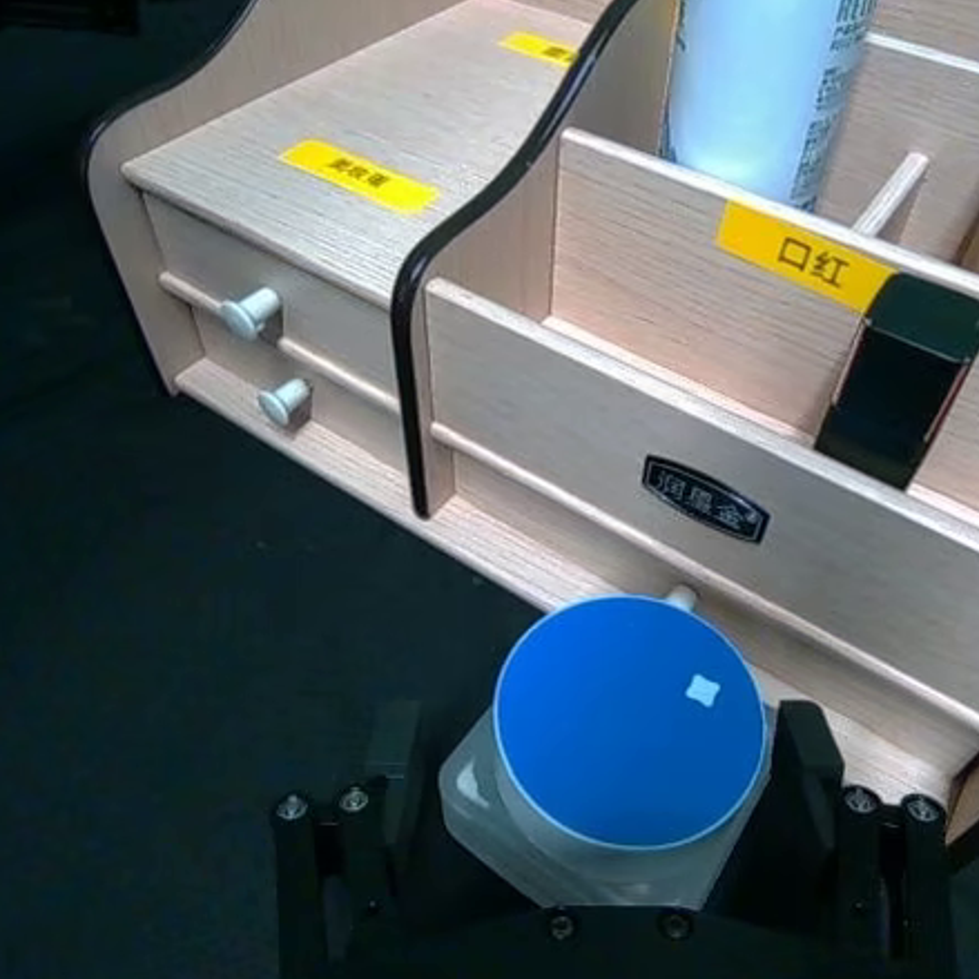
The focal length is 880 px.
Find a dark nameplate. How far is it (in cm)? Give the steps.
Location: (703, 500)
Edges: (643, 469), (763, 528)
Size in pixels = √((763 - 643)² + (528 - 469)²) = 134 px
Actual size ≈ 2.9 cm
Distance = focal length · actual size / size in pixels = 880 · 2.9 / 134 = 19.0 cm
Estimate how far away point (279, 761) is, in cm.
21.7
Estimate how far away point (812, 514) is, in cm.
17.8
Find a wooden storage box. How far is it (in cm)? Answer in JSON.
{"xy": [587, 418], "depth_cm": 20.0}
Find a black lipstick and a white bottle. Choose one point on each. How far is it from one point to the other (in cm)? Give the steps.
Black lipstick: pixel (899, 382), depth ≈ 15.8 cm
White bottle: pixel (777, 39), depth ≈ 18.9 cm
Difference in the image plane ≈ 7.8 cm
Depth difference = 18.9 - 15.8 = 3.1 cm
Total distance = √(difference in the image plane² + depth difference²) = √(7.8² + 3.1²) = 8.4 cm
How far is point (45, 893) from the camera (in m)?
0.195
